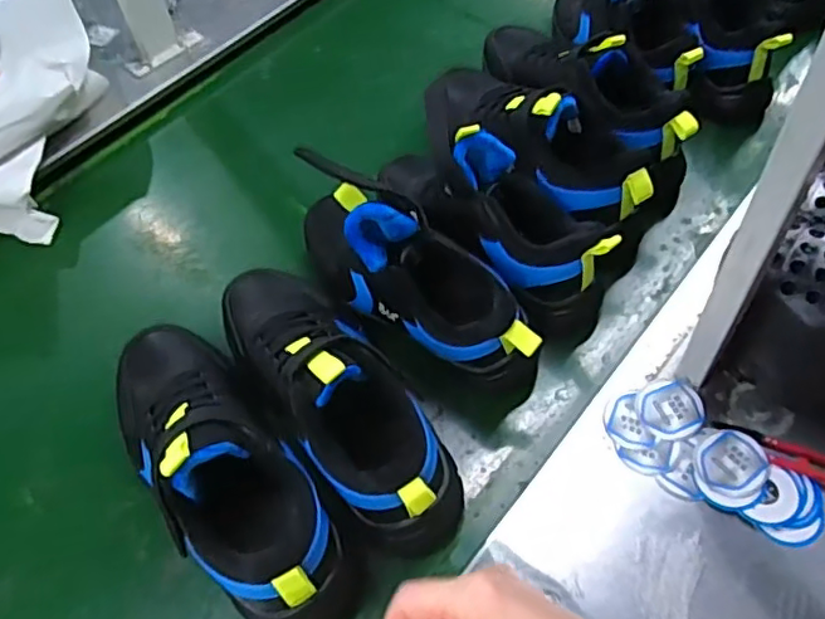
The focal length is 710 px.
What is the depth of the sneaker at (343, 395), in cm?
52.8
